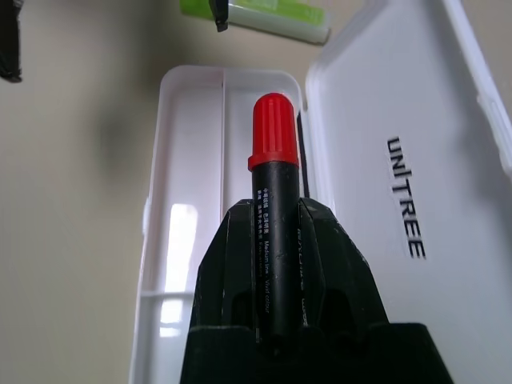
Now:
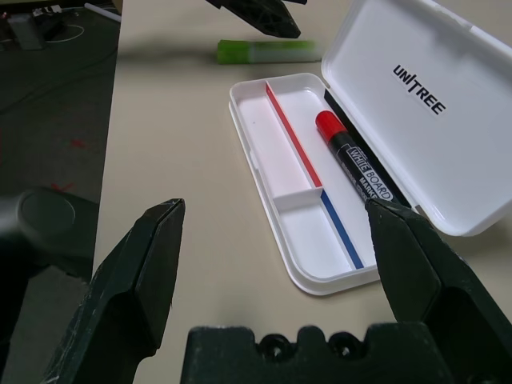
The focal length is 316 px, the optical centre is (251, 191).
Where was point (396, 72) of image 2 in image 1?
[390, 147]
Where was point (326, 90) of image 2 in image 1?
[300, 113]
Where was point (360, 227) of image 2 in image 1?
hidden
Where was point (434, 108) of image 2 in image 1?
[412, 244]
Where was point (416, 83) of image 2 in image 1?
[406, 185]
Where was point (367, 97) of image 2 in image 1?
[344, 155]
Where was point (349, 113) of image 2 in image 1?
[313, 165]
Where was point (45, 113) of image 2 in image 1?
out of view
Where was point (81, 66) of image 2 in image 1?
out of view
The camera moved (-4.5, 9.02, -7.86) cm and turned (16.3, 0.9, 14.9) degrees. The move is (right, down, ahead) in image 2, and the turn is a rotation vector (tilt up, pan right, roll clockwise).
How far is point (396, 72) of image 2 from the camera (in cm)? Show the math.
Match in image 1: (390, 147)
Lens distortion: small
Corrected for the turn = (390, 147) rotated by (-16.3, -0.9, -14.9) degrees = (378, 203)
Disparity in y = 203 - 72 = 131 px
Pixels from centre = 203 - 191 = 12 px
Depth = (focal length * move down - pixels from centre * move ahead) / disparity = (316 * 9.02 - 12 * (-7.86)) / 131 = (2850.32 - (-94.32)) / 131 = 2944.64 / 131 = 22.5 cm
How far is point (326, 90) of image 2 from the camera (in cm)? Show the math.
Match in image 1: (300, 113)
Lens distortion: small
Corrected for the turn = (300, 113) rotated by (-16.3, -0.9, -14.9) degrees = (284, 195)
Disparity in y = 195 - 90 = 105 px
Pixels from centre = 195 - 191 = 4 px
Depth = (focal length * move down - pixels from centre * move ahead) / disparity = (316 * 9.02 - 4 * (-7.86)) / 105 = (2850.32 - (-31.44)) / 105 = 2881.76 / 105 = 27.4 cm
